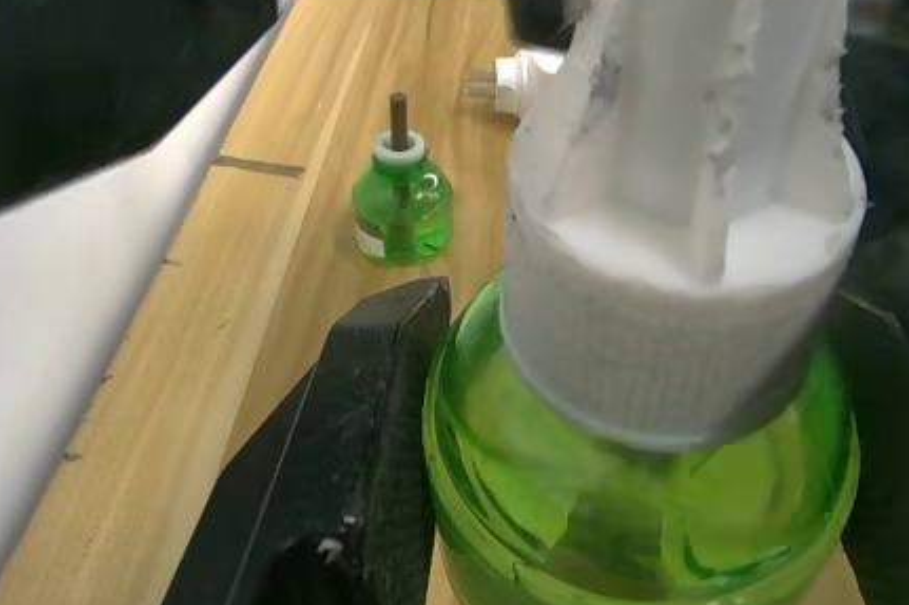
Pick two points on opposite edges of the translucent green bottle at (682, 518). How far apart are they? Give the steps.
True span ≈ 3.4 cm
Edges: (427, 465), (834, 551)
Span in the image = sqrt((834 - 427)^2 + (551 - 465)^2) = 416 px
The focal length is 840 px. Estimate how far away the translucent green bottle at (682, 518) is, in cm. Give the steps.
Depth = focal length * true span / span in the image = 840 * 3.4 / 416 = 6.9 cm
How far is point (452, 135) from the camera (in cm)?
43.0
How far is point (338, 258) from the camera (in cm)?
35.6
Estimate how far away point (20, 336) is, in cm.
26.4
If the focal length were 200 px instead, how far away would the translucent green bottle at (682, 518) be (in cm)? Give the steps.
Depth = focal length * true span / span in the image = 200 * 3.4 / 416 = 1.6 cm
